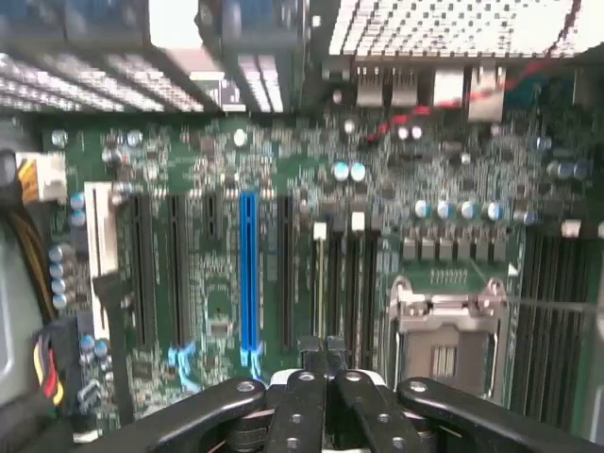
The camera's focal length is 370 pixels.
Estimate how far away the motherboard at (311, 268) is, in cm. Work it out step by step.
Actual span ≈ 27.2 cm
Endpoints: (51, 273), (522, 264)
Span in the image = √((522 - 51)² + (273 - 264)²) = 471 px
Distance from the camera = focal length × actual span / span in the image = 370 × 27.2 / 471 = 21.4 cm
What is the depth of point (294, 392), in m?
0.10
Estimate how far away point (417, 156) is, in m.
0.20
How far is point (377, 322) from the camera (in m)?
0.22
